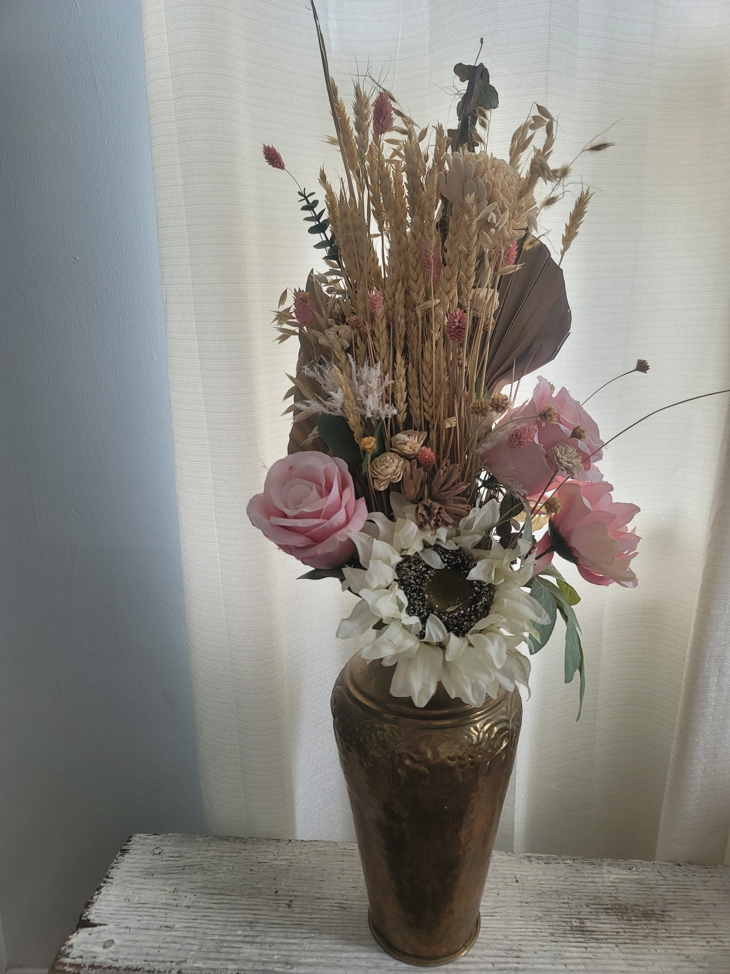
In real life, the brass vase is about 27 cm long.
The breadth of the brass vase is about 13 cm.
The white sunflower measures 18 cm across.
